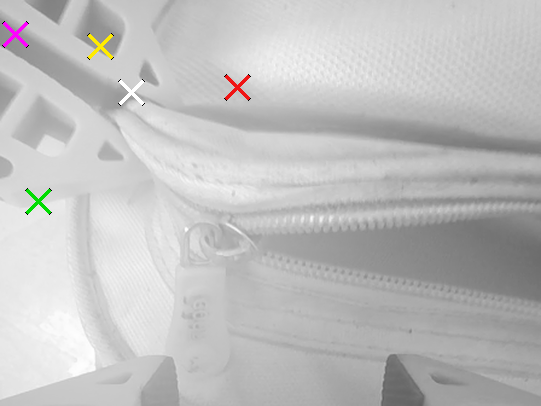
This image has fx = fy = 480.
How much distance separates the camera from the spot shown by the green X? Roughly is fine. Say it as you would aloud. eleven centimetres
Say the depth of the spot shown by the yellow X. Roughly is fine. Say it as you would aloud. twelve centimetres
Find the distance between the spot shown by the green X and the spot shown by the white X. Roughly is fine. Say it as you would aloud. three centimetres
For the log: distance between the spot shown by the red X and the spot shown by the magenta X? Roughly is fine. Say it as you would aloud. six centimetres
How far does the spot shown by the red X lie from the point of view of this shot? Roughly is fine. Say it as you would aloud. fourteen centimetres
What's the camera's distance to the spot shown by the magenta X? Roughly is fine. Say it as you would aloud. ten centimetres
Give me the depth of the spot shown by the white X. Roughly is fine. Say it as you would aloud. eleven centimetres
